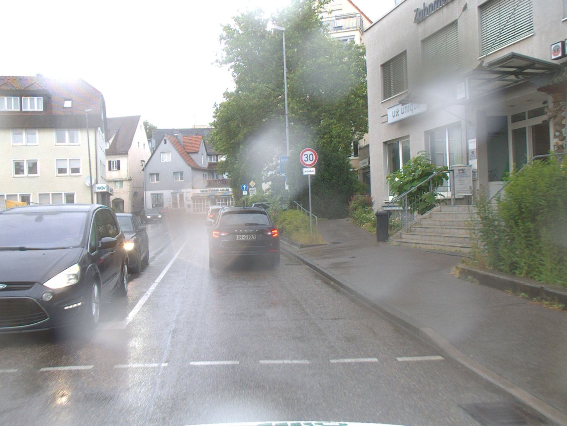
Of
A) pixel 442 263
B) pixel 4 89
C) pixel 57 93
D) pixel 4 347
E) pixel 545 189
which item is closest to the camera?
pixel 4 347

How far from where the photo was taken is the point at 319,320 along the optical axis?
7955mm

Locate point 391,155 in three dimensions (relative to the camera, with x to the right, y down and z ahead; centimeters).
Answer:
(458, -232, 2444)

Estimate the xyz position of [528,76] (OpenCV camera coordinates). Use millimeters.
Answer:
(6038, -3200, 14196)

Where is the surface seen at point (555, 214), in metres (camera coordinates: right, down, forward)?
(4.30, 0.02, 9.13)

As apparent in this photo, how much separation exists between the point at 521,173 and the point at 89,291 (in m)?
7.42

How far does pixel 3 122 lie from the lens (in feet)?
170

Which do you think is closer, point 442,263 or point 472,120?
point 442,263

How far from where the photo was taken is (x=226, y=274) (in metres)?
13.0

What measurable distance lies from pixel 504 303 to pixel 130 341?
5.15 m

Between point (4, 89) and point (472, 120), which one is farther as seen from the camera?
point (4, 89)

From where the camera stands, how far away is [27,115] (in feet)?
172

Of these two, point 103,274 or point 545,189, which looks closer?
point 103,274

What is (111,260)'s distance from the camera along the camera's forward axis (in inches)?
333

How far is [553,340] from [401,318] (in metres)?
2.04

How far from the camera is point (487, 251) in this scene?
10.1 meters

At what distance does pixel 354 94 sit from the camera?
1253 inches

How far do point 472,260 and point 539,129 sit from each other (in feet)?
30.6

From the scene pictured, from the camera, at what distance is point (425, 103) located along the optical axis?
17580 millimetres

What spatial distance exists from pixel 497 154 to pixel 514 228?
29.1ft

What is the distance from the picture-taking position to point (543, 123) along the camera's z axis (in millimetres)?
16818

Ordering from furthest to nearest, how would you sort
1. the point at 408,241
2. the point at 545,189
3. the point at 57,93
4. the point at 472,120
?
the point at 57,93 > the point at 472,120 > the point at 408,241 > the point at 545,189

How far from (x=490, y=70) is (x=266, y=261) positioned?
22.9 feet
